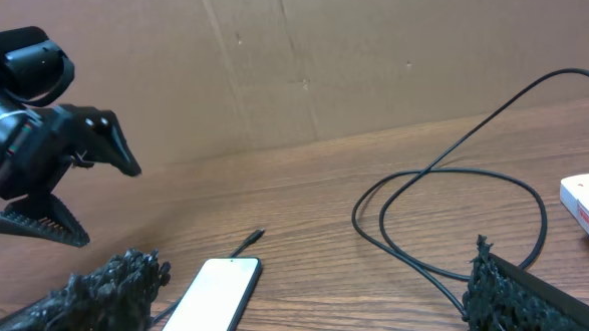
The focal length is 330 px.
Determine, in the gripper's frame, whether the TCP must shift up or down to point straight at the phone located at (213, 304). down
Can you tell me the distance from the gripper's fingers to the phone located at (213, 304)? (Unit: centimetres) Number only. 28.4
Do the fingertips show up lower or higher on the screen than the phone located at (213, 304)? higher
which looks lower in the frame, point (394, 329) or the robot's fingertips point (394, 329)
